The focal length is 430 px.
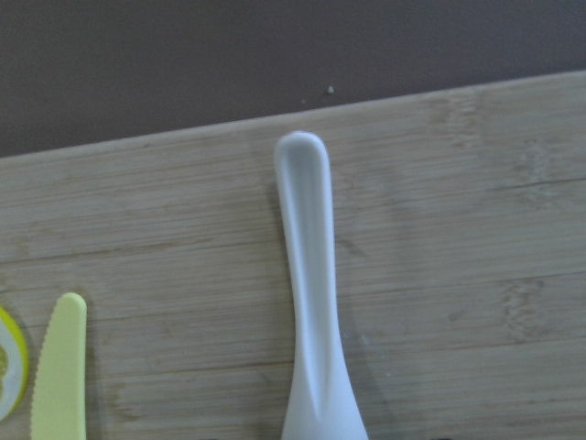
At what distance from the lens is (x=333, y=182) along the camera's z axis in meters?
0.146

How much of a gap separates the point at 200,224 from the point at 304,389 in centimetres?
6.8

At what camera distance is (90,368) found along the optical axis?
0.535 ft

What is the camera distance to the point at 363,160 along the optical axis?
0.144 meters

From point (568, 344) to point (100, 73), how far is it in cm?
19.7

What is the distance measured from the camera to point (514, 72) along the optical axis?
0.497 feet

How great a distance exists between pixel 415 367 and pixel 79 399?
0.125 metres

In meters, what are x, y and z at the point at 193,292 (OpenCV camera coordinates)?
(-0.036, 0.026, 0.156)

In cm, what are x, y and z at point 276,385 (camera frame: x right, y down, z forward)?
(-0.6, 6.0, 15.8)

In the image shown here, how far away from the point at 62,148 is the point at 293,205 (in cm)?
8.7

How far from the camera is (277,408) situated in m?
0.159

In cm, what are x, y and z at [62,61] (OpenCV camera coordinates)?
(-8.9, -6.2, 16.5)

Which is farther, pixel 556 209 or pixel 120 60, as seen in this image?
pixel 120 60

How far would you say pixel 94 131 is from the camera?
0.548ft

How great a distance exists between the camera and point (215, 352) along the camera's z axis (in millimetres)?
158

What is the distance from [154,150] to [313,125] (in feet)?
0.186

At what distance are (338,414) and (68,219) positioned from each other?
0.118 metres

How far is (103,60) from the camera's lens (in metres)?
0.163

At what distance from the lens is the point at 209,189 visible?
0.493 feet
